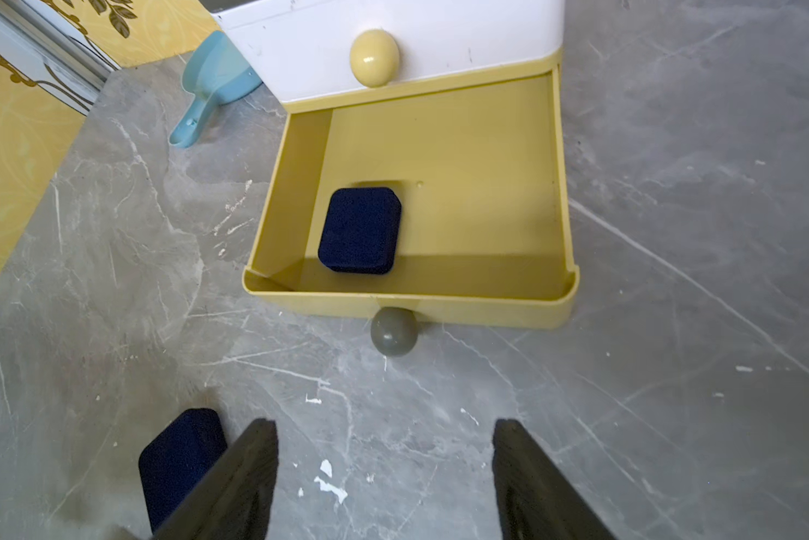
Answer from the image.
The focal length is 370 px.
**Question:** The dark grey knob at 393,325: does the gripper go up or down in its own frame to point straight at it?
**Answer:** For pointing at the dark grey knob at 393,325, the required vertical shift in the gripper's frame is down.

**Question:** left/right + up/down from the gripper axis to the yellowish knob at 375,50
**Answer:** It's 0.3 cm to the left and 7.9 cm up.

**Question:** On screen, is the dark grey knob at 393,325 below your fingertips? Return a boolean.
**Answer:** False.

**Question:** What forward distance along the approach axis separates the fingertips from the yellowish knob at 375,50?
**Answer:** 15.5 cm along the approach axis.

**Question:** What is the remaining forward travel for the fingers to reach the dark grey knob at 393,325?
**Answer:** The dark grey knob at 393,325: 10.5 cm.

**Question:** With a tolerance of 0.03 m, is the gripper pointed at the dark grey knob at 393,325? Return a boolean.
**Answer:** false

